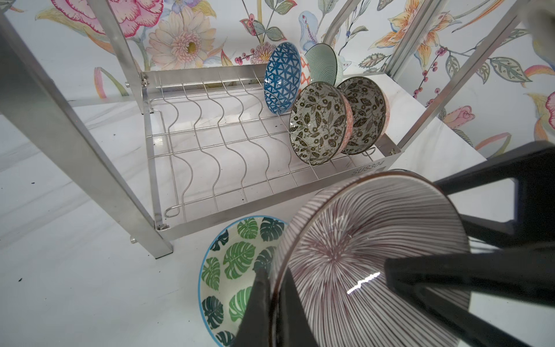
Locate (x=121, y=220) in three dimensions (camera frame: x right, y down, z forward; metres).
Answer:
(-0.128, 0.040, 0.163)

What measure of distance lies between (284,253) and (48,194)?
1.191 ft

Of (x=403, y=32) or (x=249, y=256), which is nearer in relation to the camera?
(x=249, y=256)

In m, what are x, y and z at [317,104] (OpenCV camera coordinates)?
(0.074, -0.103, 0.334)

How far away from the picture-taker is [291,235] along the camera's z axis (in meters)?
0.08

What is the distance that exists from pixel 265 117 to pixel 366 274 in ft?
1.10

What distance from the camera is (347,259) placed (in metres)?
0.14

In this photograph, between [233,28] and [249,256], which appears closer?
[249,256]

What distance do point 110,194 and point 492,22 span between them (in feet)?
2.59

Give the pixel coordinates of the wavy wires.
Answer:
[203, 147]

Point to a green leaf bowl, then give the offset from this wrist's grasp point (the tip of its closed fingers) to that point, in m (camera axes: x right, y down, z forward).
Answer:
(231, 270), offset (-0.051, 0.063, 0.138)

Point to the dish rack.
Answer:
[240,210]

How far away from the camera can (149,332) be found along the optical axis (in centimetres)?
20.1

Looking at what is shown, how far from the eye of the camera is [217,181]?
309 millimetres

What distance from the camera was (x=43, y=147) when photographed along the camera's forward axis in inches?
3.93

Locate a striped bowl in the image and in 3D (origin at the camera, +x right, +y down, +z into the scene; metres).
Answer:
(375, 240), at (0.069, 0.046, 0.133)

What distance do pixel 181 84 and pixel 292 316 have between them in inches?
16.38

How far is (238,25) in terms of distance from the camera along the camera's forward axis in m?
0.42

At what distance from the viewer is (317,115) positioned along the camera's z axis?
0.34m

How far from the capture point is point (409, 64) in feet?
2.11

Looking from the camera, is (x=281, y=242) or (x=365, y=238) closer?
(x=281, y=242)
